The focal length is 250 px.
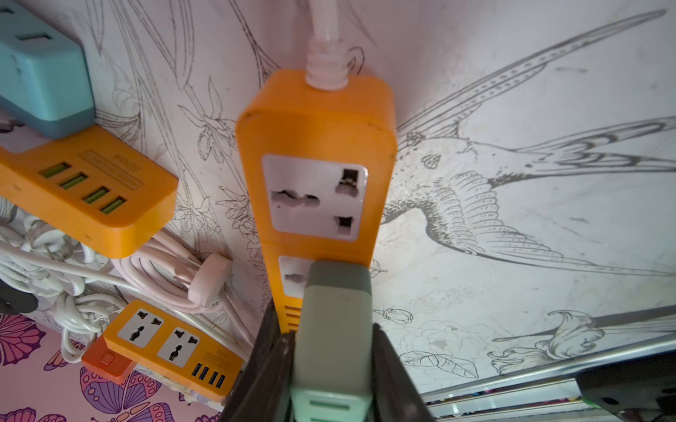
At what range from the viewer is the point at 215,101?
120 millimetres

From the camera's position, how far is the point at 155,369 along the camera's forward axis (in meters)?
0.294

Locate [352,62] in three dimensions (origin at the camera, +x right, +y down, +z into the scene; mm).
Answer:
(6, -55, 96)

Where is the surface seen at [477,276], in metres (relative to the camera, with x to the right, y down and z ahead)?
(0.081, 0.036, 0.147)

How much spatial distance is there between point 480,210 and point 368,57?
0.084 meters

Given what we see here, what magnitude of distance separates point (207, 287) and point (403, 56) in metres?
0.181

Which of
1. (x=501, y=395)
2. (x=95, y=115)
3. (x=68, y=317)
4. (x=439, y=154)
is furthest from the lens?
(x=68, y=317)

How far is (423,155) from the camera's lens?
112mm

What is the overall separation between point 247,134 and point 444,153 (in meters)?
0.082

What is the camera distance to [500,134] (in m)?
0.100

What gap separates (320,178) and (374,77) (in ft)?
0.158

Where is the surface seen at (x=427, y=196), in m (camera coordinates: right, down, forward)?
(0.044, -0.007, 0.124)

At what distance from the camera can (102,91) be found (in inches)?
5.24

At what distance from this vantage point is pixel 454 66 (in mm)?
90

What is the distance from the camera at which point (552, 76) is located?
8.5 centimetres

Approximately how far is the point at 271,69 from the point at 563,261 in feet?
0.541

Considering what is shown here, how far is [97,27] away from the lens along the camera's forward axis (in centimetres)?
11.2

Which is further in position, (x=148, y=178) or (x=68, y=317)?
(x=68, y=317)

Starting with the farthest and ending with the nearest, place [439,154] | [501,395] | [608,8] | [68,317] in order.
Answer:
[68,317]
[501,395]
[439,154]
[608,8]

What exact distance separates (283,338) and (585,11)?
0.136 metres

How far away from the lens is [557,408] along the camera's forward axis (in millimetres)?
209

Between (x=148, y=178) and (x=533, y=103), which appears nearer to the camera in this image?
(x=533, y=103)

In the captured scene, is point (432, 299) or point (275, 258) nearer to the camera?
point (275, 258)
